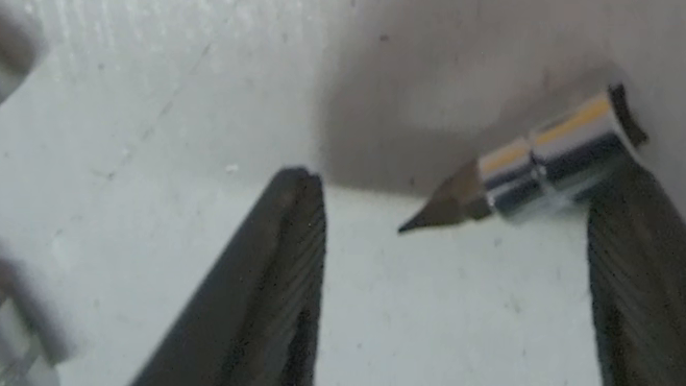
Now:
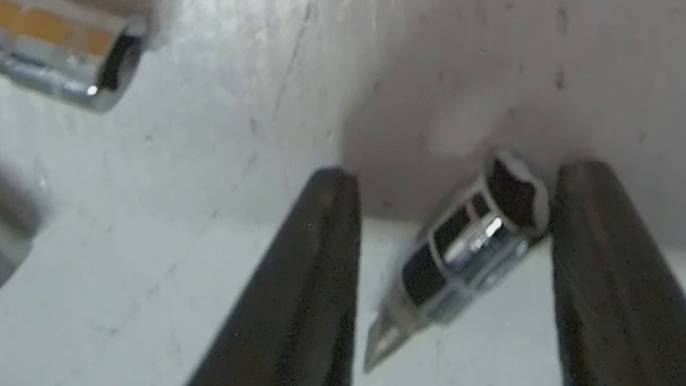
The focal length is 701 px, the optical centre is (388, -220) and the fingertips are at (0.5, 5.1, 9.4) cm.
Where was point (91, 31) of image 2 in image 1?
out of view
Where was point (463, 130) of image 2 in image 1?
out of view
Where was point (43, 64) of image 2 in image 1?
out of view
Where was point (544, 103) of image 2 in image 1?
out of view
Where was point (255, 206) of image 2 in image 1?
[247, 39]
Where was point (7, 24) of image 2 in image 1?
out of view
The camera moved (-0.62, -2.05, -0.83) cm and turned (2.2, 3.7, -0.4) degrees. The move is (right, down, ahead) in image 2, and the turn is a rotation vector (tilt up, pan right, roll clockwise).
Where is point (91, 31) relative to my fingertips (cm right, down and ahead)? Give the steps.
Match in image 1: out of view, so can't triangulate
Depth ≈ 8.7 cm
Right of the camera ≈ -3.7 cm
Down from the camera ≈ 2.9 cm
From the fingertips = (right, down, depth) − fingertips = (-3.7, 2.9, 8.7) − (0.5, 5.1, 9.4) = (-4.2, -2.2, -0.7) cm
Between the fingers? no
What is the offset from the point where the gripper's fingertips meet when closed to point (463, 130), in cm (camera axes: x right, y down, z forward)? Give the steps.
Match in image 1: out of view, so can't triangulate
Depth ≈ 9.4 cm
Right of the camera ≈ 1.0 cm
Down from the camera ≈ 4.4 cm
From the fingertips = (right, down, depth) − fingertips = (1.0, 4.4, 9.4) − (0.5, 5.1, 9.4) = (0.5, -0.7, 0.0) cm
Between the fingers? yes
